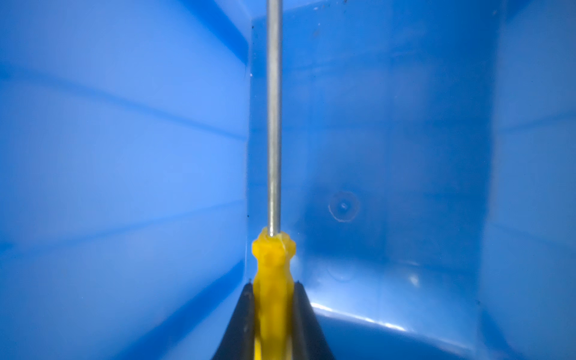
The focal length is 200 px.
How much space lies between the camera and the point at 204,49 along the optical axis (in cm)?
9.5

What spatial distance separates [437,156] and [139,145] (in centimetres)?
13.1

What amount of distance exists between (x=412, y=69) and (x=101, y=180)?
140 mm

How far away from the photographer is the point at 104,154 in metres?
0.06

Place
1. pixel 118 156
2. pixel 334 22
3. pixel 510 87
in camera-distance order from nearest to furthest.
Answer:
pixel 118 156 → pixel 510 87 → pixel 334 22

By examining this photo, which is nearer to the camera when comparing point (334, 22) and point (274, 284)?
point (274, 284)

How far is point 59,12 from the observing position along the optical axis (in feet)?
0.17

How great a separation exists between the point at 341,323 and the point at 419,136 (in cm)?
10.8

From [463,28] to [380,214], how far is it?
0.09m

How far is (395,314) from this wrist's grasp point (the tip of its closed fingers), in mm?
70

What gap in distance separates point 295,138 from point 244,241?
0.242ft

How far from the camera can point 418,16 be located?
101 mm

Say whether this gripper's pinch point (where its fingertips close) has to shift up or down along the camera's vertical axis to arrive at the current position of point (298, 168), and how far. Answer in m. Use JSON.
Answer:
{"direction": "up", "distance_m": 0.056}

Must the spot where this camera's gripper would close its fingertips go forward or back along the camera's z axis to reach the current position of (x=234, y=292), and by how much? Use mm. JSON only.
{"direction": "forward", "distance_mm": 37}

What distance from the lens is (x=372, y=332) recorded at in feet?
0.38

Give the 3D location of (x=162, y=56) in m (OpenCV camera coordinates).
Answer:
(-0.043, -0.044, 0.077)

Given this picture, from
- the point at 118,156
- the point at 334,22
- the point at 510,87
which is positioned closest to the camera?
the point at 118,156

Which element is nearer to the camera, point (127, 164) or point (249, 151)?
point (127, 164)

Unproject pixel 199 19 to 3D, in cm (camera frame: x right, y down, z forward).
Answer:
(-3.5, -6.8, 9.2)

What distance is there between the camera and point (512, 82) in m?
0.09

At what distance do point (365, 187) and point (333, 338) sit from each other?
8.8 centimetres

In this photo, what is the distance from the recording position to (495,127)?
9.1cm

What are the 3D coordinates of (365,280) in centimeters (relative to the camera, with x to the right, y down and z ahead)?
(5.1, 5.4, 11.5)

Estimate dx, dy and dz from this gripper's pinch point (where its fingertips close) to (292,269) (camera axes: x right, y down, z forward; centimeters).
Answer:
(1.1, 0.5, 3.7)

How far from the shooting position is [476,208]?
9.5 centimetres

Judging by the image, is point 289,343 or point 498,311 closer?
point 289,343

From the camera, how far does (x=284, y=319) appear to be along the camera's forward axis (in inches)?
2.81
